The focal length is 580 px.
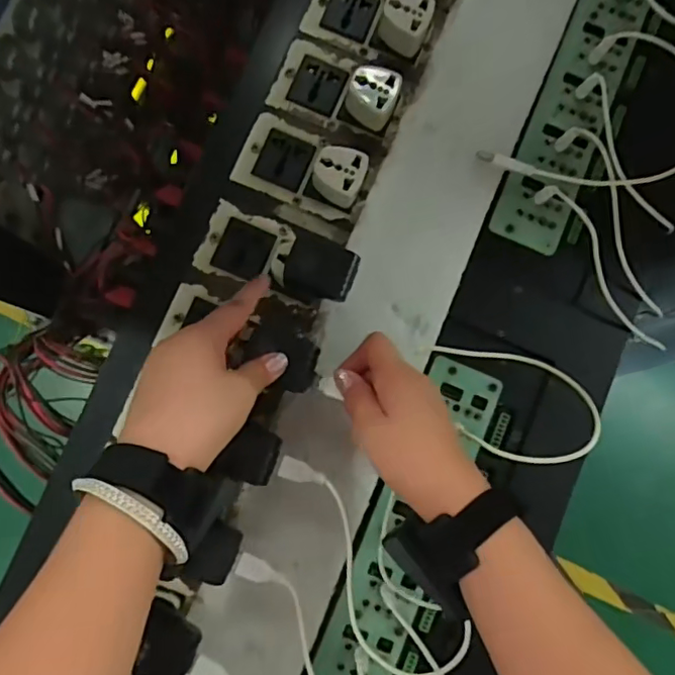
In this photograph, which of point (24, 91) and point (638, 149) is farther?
point (638, 149)

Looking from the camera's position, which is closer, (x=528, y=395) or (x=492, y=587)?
(x=492, y=587)

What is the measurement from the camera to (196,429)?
0.320 meters

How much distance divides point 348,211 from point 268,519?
9.86 inches

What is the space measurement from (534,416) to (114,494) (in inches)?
12.59

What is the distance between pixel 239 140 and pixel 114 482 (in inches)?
11.63

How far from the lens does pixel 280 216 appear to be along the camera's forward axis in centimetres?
46.9

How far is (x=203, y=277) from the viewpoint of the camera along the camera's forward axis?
461 mm

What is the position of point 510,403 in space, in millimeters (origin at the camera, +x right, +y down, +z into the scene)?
(143, 54, 478)

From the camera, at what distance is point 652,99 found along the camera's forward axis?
50.0 centimetres

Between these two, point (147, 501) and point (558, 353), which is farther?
point (558, 353)

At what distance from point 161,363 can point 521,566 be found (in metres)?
0.250

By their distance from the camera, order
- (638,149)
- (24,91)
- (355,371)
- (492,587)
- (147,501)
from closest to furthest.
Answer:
(147,501) → (492,587) → (355,371) → (24,91) → (638,149)

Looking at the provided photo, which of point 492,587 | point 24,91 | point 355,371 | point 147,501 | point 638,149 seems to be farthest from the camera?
point 638,149

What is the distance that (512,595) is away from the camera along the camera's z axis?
0.347 m

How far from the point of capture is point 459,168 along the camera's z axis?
0.475 m

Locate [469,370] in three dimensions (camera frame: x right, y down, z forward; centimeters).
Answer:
(10.7, 2.7, 47.1)

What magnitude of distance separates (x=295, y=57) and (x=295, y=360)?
10.21 inches

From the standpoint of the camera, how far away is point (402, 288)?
1.520ft

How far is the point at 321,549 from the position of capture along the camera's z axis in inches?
17.49

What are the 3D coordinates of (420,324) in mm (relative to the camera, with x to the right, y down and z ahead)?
(66, -10, 462)

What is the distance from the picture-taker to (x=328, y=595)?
43.9 cm

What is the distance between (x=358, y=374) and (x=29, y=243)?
1.095ft
